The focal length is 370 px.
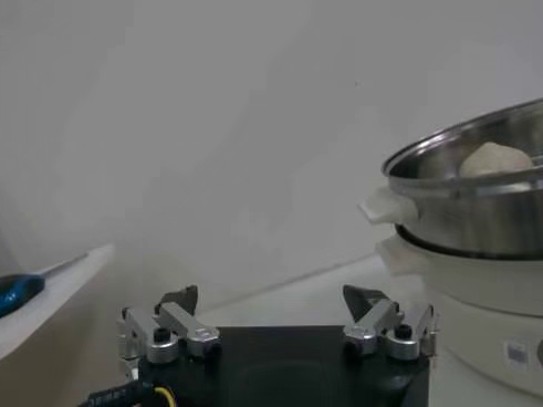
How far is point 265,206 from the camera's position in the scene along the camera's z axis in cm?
70.8

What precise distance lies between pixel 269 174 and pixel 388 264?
35.5 centimetres

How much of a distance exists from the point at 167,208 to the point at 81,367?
417 mm

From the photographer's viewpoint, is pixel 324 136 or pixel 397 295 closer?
pixel 397 295

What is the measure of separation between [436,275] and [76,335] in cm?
73.1

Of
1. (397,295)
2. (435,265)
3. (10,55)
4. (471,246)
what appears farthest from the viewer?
(10,55)

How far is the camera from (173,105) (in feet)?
2.185

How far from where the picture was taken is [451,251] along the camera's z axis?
1.075 ft

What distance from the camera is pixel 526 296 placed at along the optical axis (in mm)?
297

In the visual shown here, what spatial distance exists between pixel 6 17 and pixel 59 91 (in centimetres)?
15.4

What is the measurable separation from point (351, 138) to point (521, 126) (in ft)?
0.873

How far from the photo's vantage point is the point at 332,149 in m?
0.690

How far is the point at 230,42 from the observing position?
64.8cm

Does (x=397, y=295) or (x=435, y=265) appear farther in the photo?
(x=397, y=295)

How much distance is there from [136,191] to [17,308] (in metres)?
0.319

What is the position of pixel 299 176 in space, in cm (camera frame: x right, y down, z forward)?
(5.1, -5.1, 69.9)

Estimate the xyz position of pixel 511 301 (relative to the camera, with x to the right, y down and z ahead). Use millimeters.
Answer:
(195, 80, 306)

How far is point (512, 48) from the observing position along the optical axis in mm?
657

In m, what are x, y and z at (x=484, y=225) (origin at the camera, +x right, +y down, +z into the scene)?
(0.169, 0.017, 0.298)

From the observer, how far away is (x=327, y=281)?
689mm

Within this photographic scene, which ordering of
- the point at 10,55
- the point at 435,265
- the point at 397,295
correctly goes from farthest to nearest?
the point at 10,55 > the point at 397,295 > the point at 435,265

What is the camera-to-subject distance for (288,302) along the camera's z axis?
26.26 inches
